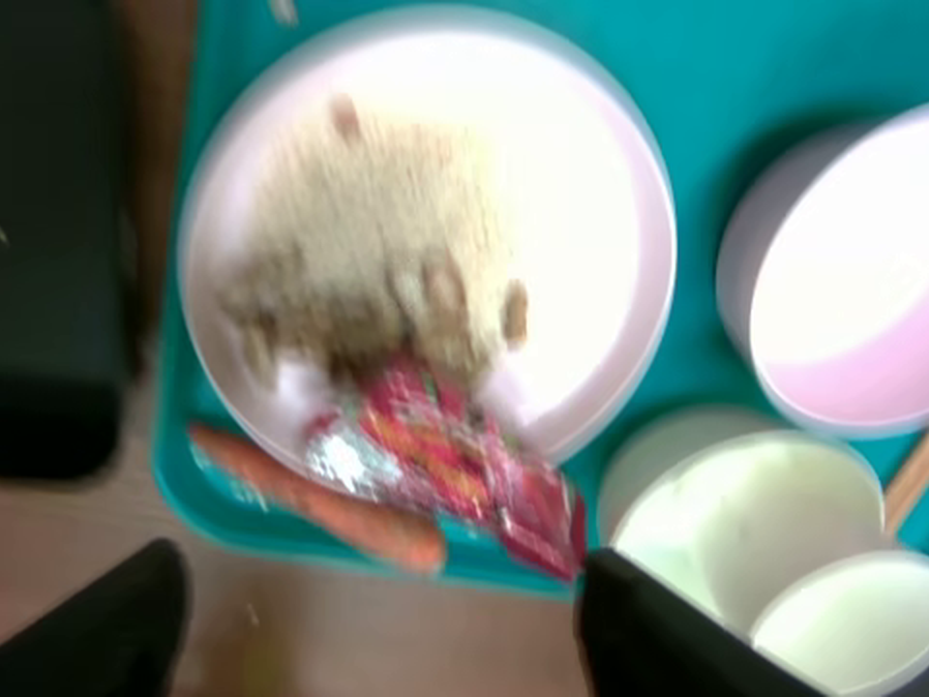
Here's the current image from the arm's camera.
In image space from the wrist cam, does the gripper go up or down toward the teal tray located at (746, 74)? Reply in plain English.

In the wrist camera frame, the gripper points at the teal tray located at (746, 74) by going up.

How far sideways must you move the gripper to be aligned with the white bowl located at (862, 242) (inches)? Reply in plain English.

The TCP must translate sideways to align with the white bowl located at (862, 242), by 7.8 inches to the right.

You're trying to reach the teal tray located at (746, 74). Move left or right? Reply in plain English.

Aligning the TCP with the teal tray located at (746, 74) requires a shift to the right.

State the distance between the gripper fingertips and the wrapper located at (407, 446). Measure in inches. Reply in plain English.

The gap between the jaw tips and the wrapper located at (407, 446) is about 5.5 inches.

